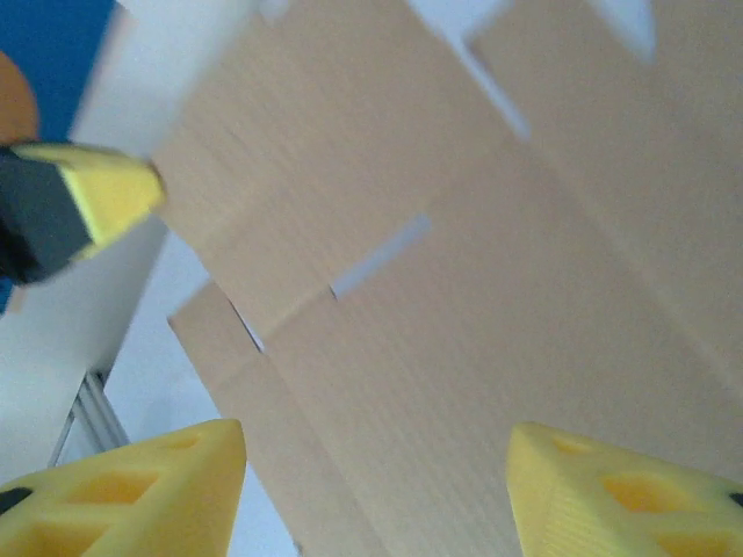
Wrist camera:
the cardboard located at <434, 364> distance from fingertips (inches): 4.0
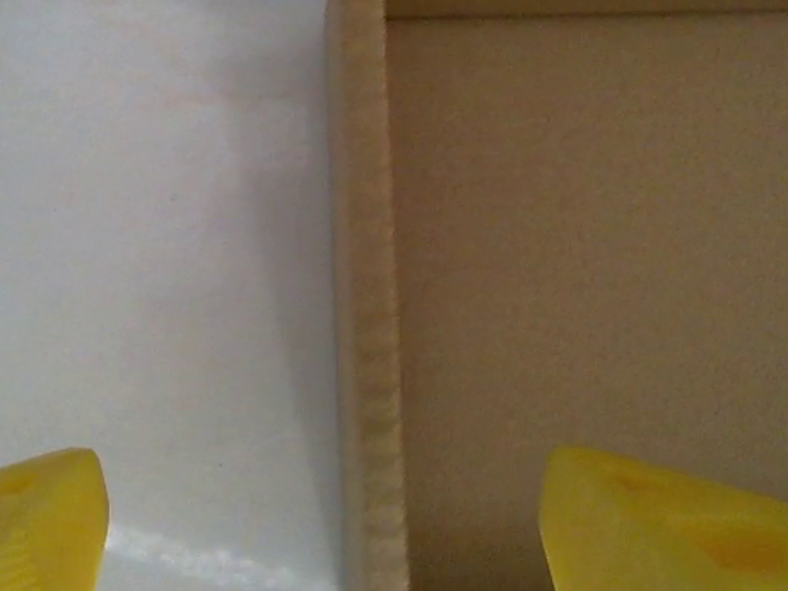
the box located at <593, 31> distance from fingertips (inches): 5.4
